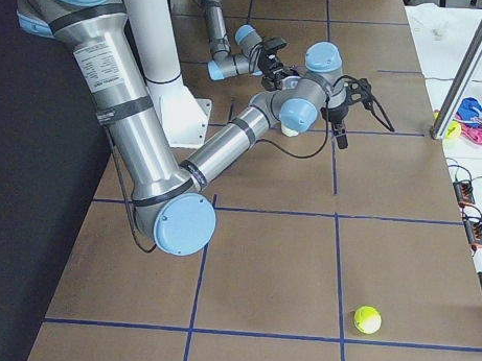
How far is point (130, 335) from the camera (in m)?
1.010
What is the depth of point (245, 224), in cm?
121.6
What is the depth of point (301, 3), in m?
2.041
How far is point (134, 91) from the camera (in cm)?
61.5
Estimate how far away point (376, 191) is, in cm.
129.6
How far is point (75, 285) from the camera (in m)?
1.092
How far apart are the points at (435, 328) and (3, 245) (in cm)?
114.2
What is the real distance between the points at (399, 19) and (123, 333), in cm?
193.4
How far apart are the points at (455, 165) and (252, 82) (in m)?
0.882
